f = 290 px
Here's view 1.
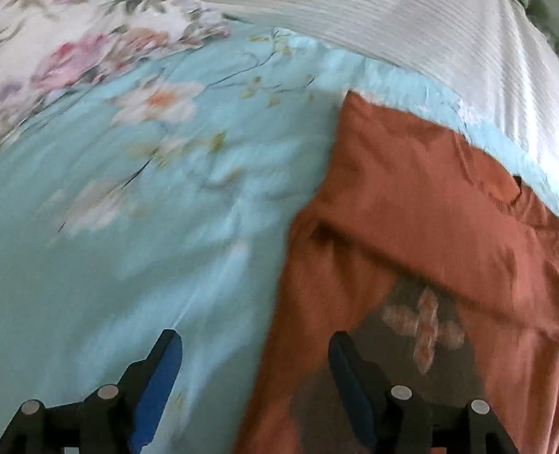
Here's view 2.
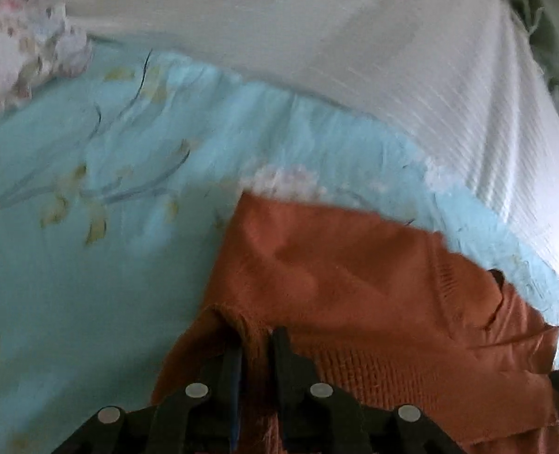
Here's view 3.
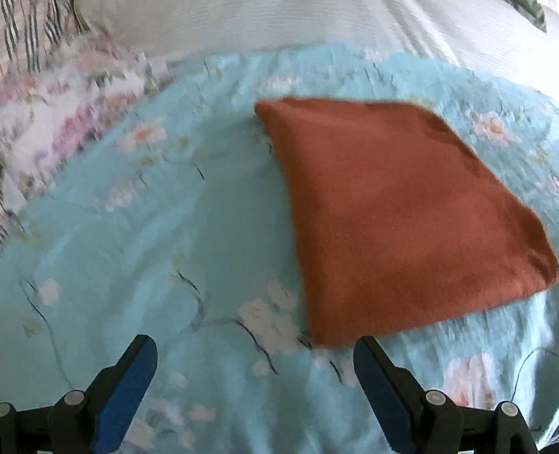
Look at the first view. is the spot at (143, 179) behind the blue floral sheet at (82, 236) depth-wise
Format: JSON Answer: {"estimate": true}
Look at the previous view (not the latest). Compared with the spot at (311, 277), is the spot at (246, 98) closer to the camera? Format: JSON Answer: {"estimate": false}
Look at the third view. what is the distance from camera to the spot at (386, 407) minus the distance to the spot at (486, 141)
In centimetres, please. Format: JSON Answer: {"estimate_cm": -28}
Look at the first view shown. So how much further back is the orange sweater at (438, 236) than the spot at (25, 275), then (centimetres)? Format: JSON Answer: {"estimate_cm": 9}
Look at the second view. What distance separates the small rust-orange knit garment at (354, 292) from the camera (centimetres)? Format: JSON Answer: {"estimate_cm": 15}
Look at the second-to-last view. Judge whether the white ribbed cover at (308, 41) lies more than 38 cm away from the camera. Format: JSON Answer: {"estimate": false}
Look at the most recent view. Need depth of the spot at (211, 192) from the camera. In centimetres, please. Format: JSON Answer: {"estimate_cm": 27}
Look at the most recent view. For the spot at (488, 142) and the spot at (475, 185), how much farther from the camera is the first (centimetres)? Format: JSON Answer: {"estimate_cm": 14}
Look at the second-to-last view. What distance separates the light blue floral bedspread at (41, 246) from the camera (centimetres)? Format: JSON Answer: {"estimate_cm": 10}
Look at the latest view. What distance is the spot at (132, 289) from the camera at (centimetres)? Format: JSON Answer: {"estimate_cm": 20}
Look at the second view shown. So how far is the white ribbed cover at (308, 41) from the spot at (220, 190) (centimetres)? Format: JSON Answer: {"estimate_cm": 24}
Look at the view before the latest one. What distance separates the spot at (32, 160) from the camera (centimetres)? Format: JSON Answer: {"estimate_cm": 12}
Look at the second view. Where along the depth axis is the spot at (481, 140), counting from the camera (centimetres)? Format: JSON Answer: {"estimate_cm": 31}
